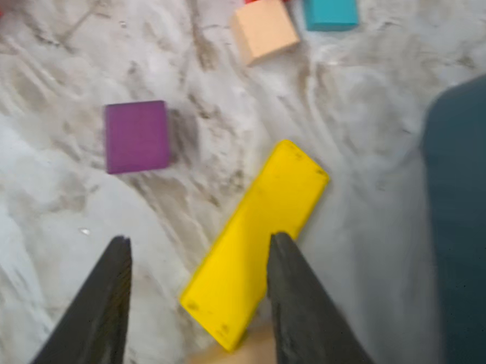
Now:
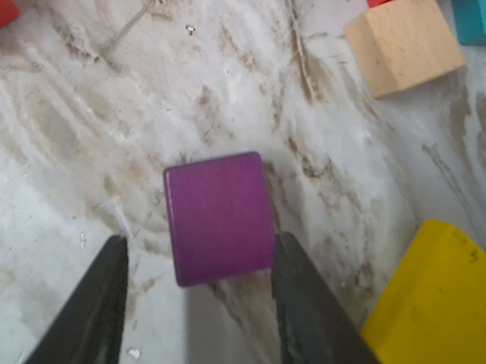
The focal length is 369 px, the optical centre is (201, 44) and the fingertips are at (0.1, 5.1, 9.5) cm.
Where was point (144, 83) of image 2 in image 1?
[91, 60]
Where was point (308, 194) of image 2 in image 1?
[201, 129]
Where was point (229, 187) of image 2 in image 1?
[142, 118]
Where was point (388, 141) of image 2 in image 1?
[255, 94]
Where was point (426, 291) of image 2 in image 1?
[268, 178]
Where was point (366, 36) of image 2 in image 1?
[237, 25]
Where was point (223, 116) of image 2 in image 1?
[145, 80]
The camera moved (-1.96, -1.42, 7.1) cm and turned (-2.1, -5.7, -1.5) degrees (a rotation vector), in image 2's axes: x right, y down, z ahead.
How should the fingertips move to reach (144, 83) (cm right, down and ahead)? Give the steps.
Same point in image 1: (91, 60)
Lens distortion: small
With the camera's turn undone = (91, 60) rotated by (2.1, 5.7, 1.5) degrees = (130, 44)
Disparity in y = 44 − 83 = -39 px
Pixels from centre = 44 − 44 = 0 px
Depth = (focal length × move down − pixels from centre × move ahead) ÷ disparity = (369 × (-1.42) − 0 × 7.1) ÷ (-39) = (-523.98 − 0) ÷ (-39) = -523.98 ÷ (-39) = 13.4 cm
Right of the camera = (x − centre x) × depth ÷ focal length = (144 − 201) × 13.4 ÷ 369 = -2.1 cm
Down from the camera = (y − centre y) × depth ÷ focal length = (83 − 44) × 13.4 ÷ 369 = 1.4 cm
Offset = (right, down, depth) − fingertips = (-2.1, 1.4, 13.4) − (0.1, 5.1, 9.5) = (-2.2, -3.7, 3.9) cm
Between the fingers? no
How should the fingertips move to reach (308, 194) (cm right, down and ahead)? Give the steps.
Same point in image 1: (201, 129)
Lens distortion: small
With the camera's turn undone = (201, 129) rotated by (2.1, 5.7, 1.5) degrees = (236, 116)
Disparity in y = 116 − 194 = -78 px
Pixels from centre = 116 − 44 = 72 px
Depth = (focal length × move down − pixels from centre × move ahead) ÷ disparity = (369 × (-1.42) − 72 × 7.1) ÷ (-78) = (-523.98 − 511.2) ÷ (-78) = -1035.18 ÷ (-78) = 13.3 cm
Right of the camera ≈ 3.8 cm
Down from the camera ≈ 5.1 cm
Offset = (right, down, depth) − fingertips = (3.8, 5.1, 13.3) − (0.1, 5.1, 9.5) = (3.7, 0.0, 3.8) cm
Between the fingers? no
